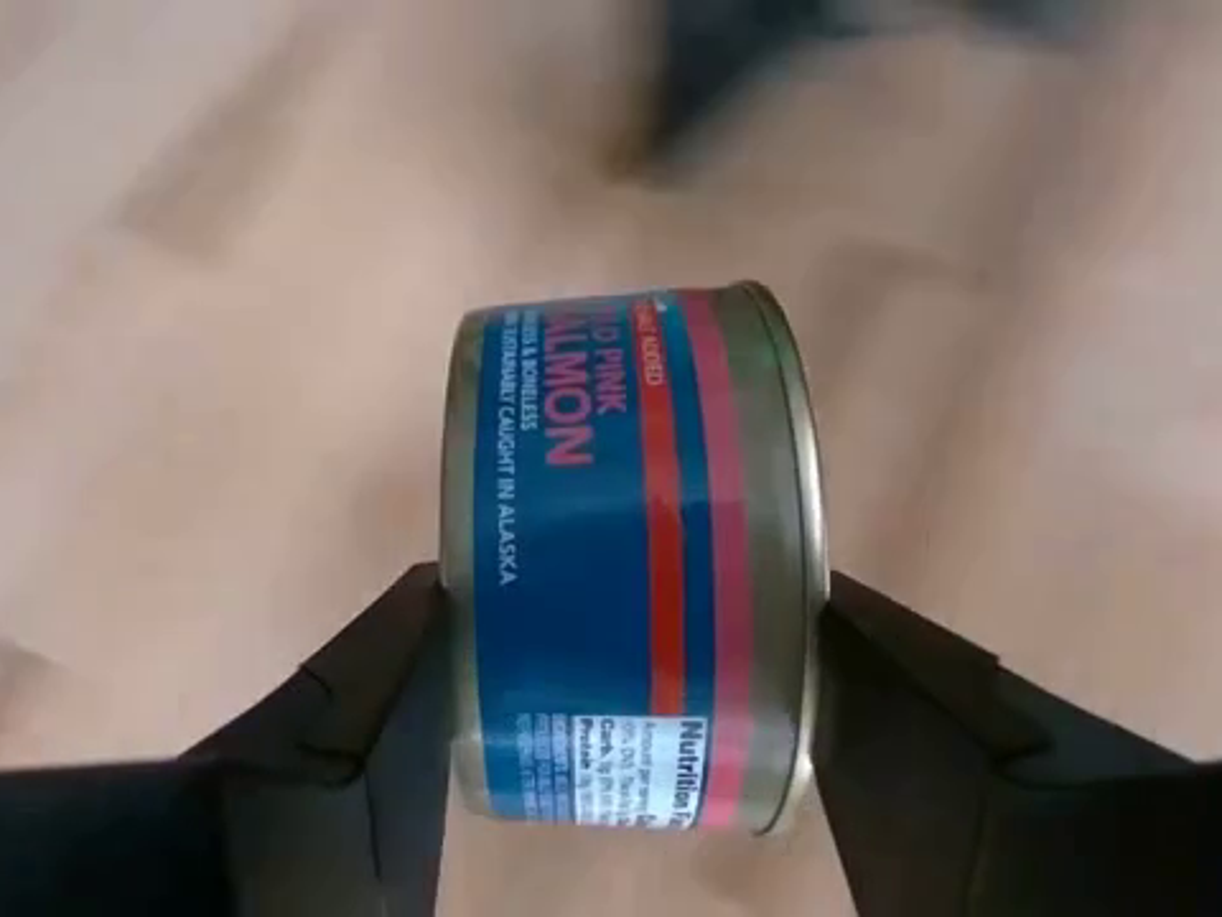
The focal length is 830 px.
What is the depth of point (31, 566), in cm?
24.6
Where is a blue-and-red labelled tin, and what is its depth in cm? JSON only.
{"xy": [632, 480], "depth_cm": 8.9}
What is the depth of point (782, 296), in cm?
28.8
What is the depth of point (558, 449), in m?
0.09
